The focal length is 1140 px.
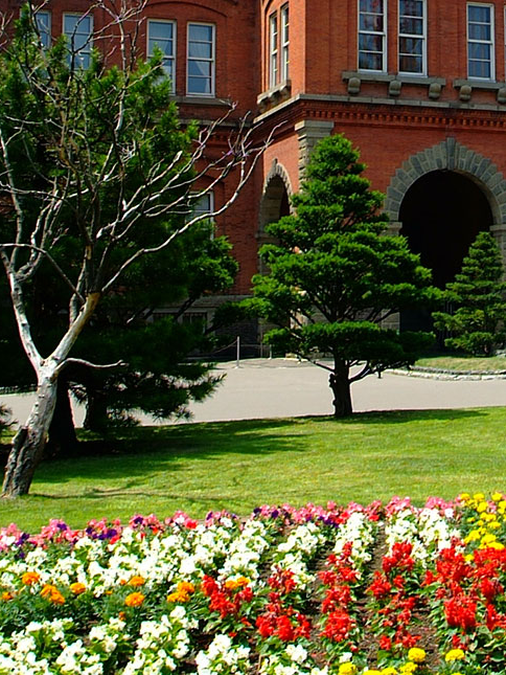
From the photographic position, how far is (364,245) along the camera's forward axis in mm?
16358

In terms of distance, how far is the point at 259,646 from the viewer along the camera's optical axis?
18.6 feet

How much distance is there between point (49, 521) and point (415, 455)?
4453 mm

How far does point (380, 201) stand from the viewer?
1696 centimetres

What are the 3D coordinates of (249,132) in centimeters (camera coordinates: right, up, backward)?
(-9, 440, -2435)

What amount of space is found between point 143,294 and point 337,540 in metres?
6.68

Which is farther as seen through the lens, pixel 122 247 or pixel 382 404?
pixel 382 404

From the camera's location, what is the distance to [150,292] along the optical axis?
1361 centimetres

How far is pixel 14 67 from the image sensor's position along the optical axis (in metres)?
12.5

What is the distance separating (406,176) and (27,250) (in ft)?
52.2

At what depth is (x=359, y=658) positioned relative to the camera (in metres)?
5.57

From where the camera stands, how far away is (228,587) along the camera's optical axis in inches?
244

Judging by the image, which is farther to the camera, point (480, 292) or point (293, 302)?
point (480, 292)

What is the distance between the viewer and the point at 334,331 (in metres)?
15.9

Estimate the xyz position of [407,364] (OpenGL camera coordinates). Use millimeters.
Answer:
(2262, -396, -16809)

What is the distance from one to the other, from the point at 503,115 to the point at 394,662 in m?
24.1

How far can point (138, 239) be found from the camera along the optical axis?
13.3 meters

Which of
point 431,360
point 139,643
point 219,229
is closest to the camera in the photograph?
point 139,643

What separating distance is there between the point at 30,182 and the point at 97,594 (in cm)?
758

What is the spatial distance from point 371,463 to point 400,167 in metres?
17.2

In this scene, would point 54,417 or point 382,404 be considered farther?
point 382,404

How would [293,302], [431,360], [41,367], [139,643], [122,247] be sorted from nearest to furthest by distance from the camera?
1. [139,643]
2. [41,367]
3. [122,247]
4. [293,302]
5. [431,360]

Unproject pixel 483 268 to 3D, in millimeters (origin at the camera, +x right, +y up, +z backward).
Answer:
(5352, 1584, -26266)
